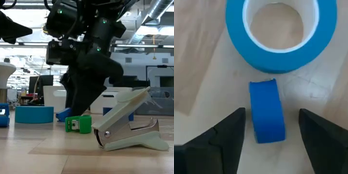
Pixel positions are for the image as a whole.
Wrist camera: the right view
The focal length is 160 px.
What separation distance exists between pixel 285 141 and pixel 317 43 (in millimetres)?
65

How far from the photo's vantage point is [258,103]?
8.8cm

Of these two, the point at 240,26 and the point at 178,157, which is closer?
the point at 178,157

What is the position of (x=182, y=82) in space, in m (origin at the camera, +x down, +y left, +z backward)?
(-0.003, 0.054, -0.107)

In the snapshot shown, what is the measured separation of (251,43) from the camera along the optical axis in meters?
0.082

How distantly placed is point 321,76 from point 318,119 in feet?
0.112

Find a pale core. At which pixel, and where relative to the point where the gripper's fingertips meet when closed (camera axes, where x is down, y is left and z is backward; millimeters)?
(281,29), offset (-58, -5, 3)

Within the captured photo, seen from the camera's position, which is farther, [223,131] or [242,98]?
[242,98]

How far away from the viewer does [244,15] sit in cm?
8.2

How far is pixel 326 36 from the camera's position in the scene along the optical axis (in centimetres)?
8.1

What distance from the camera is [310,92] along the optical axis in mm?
106

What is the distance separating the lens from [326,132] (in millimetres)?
70

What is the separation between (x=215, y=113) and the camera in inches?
4.22

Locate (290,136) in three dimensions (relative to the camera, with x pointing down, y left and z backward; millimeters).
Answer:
(33, -20, -107)

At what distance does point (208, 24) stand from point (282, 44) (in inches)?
2.04

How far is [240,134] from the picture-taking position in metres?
0.087

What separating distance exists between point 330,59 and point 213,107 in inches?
3.33

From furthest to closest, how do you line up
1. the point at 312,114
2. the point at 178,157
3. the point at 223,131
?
1. the point at 312,114
2. the point at 223,131
3. the point at 178,157
